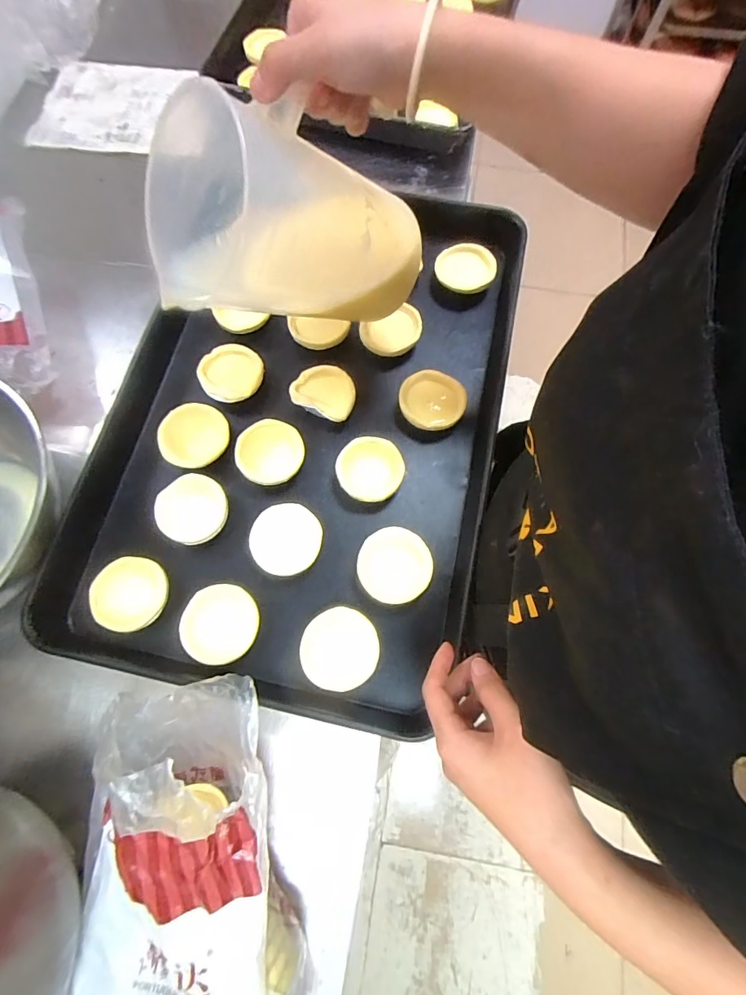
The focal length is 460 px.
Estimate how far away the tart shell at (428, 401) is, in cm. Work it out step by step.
Opposite edges: (398, 401), (467, 401)
True size ~ 7.8 cm
Size in pixels = 467 - 398 = 69 px
Distance = focal length * true size / size in pixels = 460 * 7.8 / 69 = 52.0 cm
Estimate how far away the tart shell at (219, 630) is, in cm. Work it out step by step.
Opposite edges: (219, 583), (219, 666)
True size ~ 8.0 cm
Size in pixels = 666 - 583 = 83 px
Distance = focal length * true size / size in pixels = 460 * 8.0 / 83 = 44.3 cm
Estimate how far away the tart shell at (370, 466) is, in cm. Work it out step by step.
Opposite edges: (334, 469), (405, 469)
True size ~ 7.7 cm
Size in pixels = 405 - 334 = 71 px
Distance = focal length * true size / size in pixels = 460 * 7.7 / 71 = 49.9 cm
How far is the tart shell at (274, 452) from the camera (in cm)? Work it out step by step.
Opposite edges: (234, 452), (305, 452)
True size ~ 7.7 cm
Size in pixels = 305 - 234 = 71 px
Distance = focal length * true size / size in pixels = 460 * 7.7 / 71 = 49.9 cm
